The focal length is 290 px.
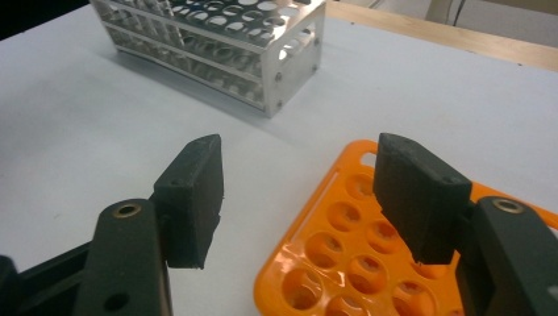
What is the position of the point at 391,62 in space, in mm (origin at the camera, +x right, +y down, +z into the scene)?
(130, -110, 328)

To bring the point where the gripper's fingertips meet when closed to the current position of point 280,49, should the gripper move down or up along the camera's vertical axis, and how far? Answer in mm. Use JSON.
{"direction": "up", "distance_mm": 97}

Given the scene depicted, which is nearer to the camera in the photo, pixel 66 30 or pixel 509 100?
pixel 509 100

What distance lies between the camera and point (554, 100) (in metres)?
0.276

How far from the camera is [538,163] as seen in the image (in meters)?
0.229

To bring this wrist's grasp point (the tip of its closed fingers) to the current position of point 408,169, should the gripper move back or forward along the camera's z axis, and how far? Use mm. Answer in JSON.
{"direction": "back", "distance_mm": 29}

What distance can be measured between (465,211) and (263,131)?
0.206 m

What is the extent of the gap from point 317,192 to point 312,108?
0.451 ft

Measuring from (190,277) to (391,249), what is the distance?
12.5 cm

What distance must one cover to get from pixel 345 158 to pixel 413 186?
9.8 cm

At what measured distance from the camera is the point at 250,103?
0.280 meters

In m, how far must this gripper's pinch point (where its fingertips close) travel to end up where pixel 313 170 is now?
0.124

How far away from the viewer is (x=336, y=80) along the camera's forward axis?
1.017 feet

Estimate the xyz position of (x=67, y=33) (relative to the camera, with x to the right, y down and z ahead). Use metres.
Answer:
(-0.300, -0.177, 0.404)

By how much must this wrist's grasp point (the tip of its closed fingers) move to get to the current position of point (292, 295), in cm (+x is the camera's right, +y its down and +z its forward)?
(-0.2, 5.8, 2.1)

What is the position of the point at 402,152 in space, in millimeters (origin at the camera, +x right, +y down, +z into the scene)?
(38, -2, 88)

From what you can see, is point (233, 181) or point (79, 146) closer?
point (233, 181)

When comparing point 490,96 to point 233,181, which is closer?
point 233,181

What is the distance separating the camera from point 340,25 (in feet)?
1.269

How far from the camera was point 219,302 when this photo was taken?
0.572ft

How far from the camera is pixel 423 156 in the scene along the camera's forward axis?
8.5cm

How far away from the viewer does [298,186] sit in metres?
0.226

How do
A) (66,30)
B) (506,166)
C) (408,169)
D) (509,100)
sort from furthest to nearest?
(66,30) → (509,100) → (506,166) → (408,169)

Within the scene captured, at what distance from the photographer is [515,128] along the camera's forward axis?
0.255 metres

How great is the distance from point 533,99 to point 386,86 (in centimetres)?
13.9

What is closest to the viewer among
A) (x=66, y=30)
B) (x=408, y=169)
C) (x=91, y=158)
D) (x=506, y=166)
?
(x=408, y=169)

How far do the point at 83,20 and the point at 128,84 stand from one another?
208 millimetres
